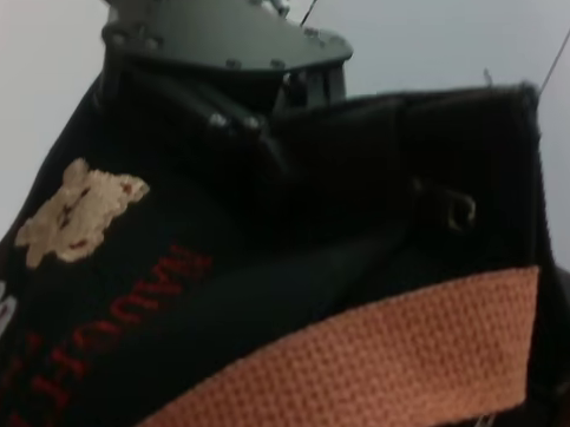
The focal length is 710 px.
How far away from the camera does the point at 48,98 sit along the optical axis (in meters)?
0.83

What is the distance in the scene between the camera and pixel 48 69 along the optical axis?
0.82 m

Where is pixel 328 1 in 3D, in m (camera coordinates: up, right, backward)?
(0.278, 0.057, -0.927)

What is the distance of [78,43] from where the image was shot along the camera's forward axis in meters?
0.83

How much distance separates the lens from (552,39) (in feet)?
2.55

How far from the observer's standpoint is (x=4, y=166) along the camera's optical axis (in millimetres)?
833

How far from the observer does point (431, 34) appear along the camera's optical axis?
2.810 feet

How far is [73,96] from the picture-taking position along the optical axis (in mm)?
849

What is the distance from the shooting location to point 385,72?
895mm

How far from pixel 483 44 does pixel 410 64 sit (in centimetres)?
9.4

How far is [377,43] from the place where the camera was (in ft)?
2.94

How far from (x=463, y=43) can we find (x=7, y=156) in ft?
1.78

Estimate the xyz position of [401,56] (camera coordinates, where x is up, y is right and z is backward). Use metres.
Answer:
(0.196, 0.145, -0.880)

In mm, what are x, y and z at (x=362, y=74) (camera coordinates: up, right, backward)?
(179, 100, -913)
